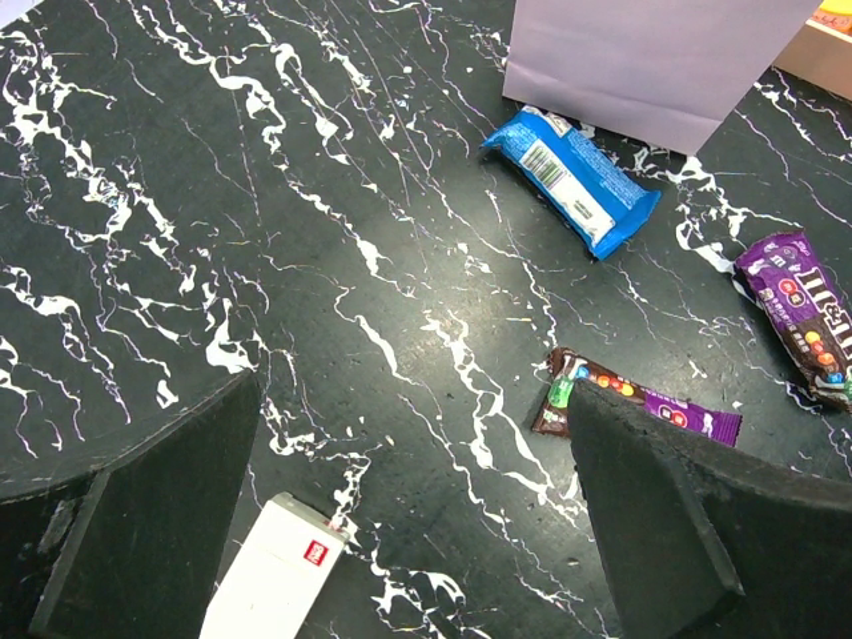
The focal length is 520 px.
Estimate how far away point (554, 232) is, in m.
0.38
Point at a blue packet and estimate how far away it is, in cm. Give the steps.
Location: (602, 203)
Edge pixels: (516, 115), (634, 231)
Size in pixels = sqrt((634 - 516)^2 + (231 - 115)^2) = 165 px
Real size: about 11.5 cm
Depth = focal length * real size / size in pixels = 520 * 11.5 / 165 = 36.2 cm
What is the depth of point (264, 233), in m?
0.39
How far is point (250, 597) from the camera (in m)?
0.31
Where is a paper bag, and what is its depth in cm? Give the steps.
Location: (655, 72)
Edge pixels: (506, 77), (756, 77)
Size in pixels = 756 - 506 = 250 px
Real size: about 15.6 cm
Depth = focal length * real size / size in pixels = 520 * 15.6 / 250 = 32.4 cm
